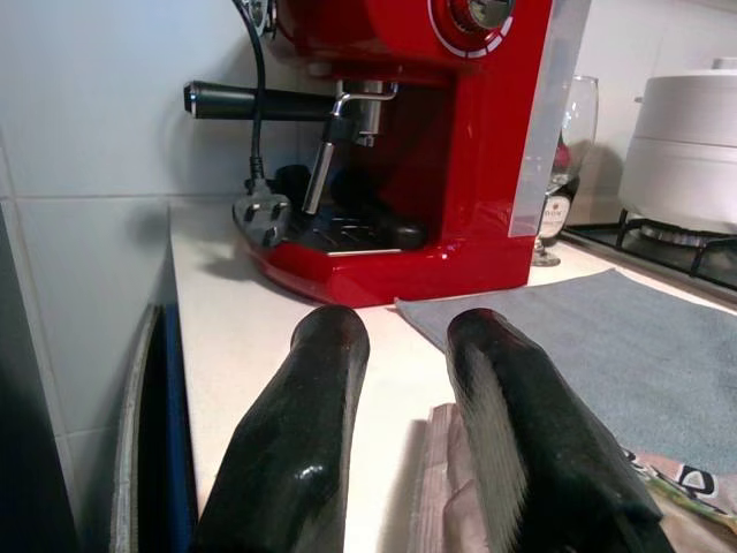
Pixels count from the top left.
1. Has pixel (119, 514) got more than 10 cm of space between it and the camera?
Yes.
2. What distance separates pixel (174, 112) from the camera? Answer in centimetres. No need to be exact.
The camera is 47 cm from pixel (174, 112).
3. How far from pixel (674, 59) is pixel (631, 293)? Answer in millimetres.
That's roughly 488 mm.
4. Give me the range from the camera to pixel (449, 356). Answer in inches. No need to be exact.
It's about 4 in away.
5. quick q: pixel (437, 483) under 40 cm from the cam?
Yes.
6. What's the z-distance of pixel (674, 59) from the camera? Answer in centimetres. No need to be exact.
Pixel (674, 59) sits about 71 cm away.
